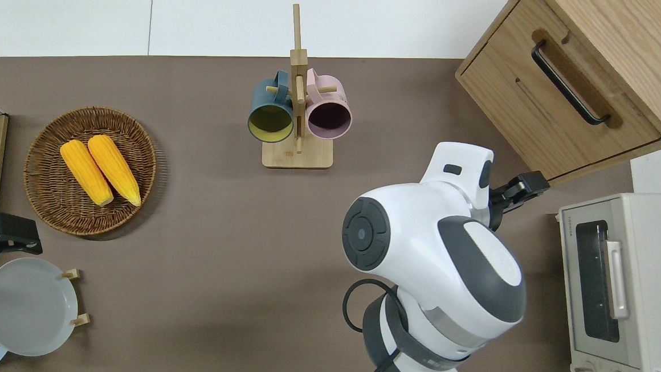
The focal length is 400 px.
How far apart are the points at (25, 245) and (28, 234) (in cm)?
2.5
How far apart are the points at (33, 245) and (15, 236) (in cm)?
5.8
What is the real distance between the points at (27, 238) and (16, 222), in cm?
2.2
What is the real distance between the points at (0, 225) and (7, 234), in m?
0.01
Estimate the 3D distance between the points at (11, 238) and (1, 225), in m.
0.02
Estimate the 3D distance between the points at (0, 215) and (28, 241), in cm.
4.7
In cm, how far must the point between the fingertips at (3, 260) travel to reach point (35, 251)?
5.1
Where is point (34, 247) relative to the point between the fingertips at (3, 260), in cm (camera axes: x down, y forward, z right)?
-1.8, -1.4, 5.1
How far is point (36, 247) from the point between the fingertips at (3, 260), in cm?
5.6
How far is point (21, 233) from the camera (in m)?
0.46
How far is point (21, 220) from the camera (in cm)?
46.5
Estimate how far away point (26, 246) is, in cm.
49.3
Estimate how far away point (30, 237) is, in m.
0.47
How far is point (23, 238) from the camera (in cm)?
45.9
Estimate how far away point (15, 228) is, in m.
0.45
